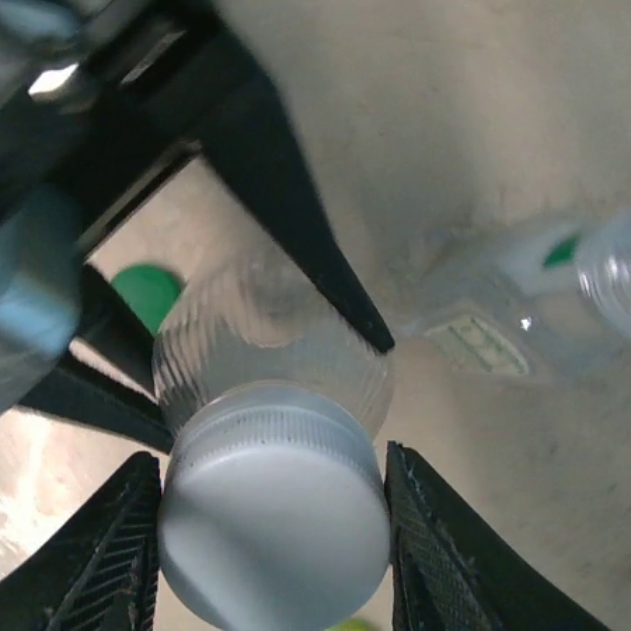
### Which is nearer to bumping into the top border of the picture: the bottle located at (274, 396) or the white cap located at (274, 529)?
the bottle

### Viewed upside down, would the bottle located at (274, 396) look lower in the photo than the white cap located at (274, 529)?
yes

